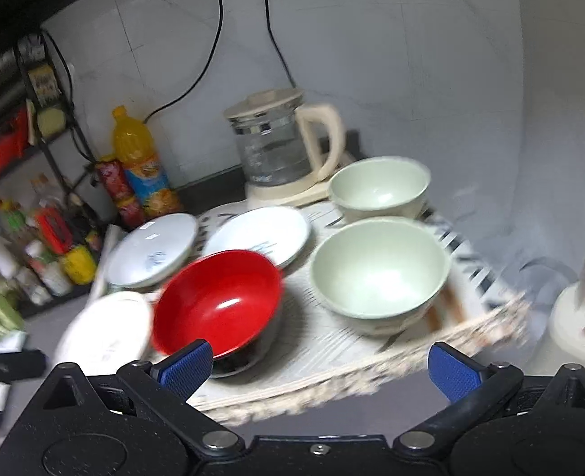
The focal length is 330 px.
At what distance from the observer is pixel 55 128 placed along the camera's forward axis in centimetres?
53.1

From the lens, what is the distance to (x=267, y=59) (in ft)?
2.10

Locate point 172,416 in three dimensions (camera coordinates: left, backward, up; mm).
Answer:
(27, -62, -38)

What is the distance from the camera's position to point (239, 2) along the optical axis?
0.56 metres

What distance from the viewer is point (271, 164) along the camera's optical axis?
1.895 ft

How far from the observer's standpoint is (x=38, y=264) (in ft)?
1.94

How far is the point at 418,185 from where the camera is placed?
480 millimetres

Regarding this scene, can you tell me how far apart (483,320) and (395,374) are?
0.12 metres

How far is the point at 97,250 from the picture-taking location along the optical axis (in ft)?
1.96

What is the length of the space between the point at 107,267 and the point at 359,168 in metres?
0.51

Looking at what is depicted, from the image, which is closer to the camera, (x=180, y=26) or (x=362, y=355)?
(x=362, y=355)

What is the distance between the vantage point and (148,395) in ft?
0.23

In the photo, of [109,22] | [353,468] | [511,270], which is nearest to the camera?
[353,468]

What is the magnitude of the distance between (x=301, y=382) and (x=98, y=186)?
0.64 metres

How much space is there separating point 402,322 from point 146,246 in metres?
0.54

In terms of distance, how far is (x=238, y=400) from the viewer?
13.78 inches

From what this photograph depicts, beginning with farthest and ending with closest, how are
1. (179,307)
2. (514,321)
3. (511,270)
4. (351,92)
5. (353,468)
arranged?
(511,270), (351,92), (179,307), (514,321), (353,468)

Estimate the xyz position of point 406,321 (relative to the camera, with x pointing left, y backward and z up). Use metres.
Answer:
(-0.113, -0.311, -0.082)

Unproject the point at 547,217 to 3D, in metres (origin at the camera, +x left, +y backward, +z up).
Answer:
(-0.805, -0.843, 0.082)

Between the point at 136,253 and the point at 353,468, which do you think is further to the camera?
the point at 136,253

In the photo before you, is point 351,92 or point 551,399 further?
point 351,92

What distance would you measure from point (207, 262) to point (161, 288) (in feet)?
0.54

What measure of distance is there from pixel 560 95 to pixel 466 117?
296 mm
